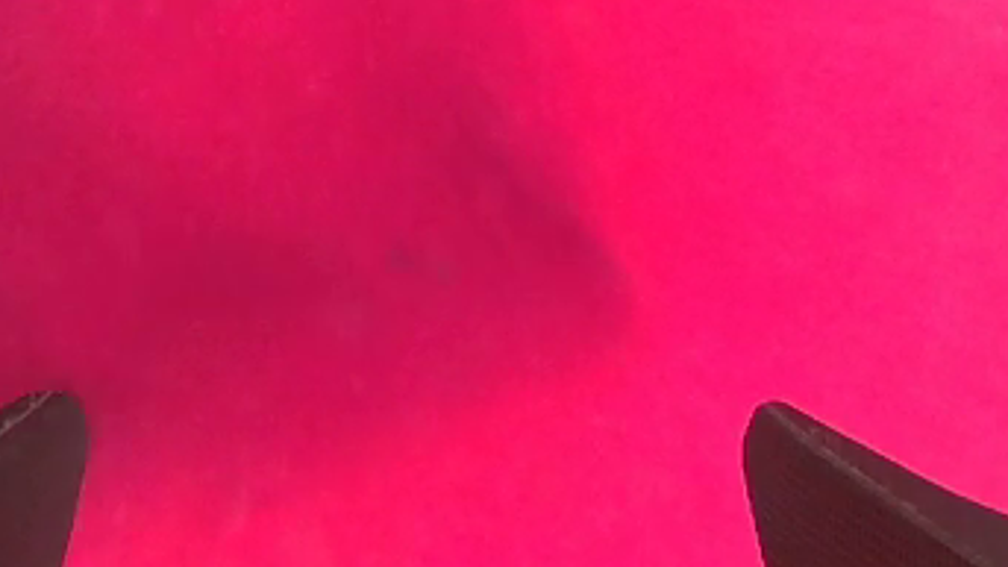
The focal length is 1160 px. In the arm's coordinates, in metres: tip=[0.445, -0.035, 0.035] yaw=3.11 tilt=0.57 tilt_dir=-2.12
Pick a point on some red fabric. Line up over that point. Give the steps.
Red fabric: at (421, 39)
Going straight down, the gripper lands at: (380, 385)
Gap right in the picture ≈ 0.007 m
Gap up in the picture ≈ 0.047 m
Picture right, in the arm's axes = (cos(yaw), sin(yaw)) = (cos(3.11), sin(3.11)) = (-1.000, 0.032)
Picture up, in the arm's axes = (-sin(yaw), cos(yaw)) = (-0.032, -1.000)
Move = gap right × picture right + gap up × picture up = 0.007 × (-1.000, 0.032) + 0.047 × (-0.032, -1.000) = (-0.009, -0.047) m
Target = tip + move = (0.445, -0.035) + (-0.009, -0.047) = (0.436, -0.082) m
Distance to move = √((-0.009)² + (-0.047)²) = 0.048 m
Lined up before the move (within 0.02 m)? 0.048 ≥ 0.02, so no
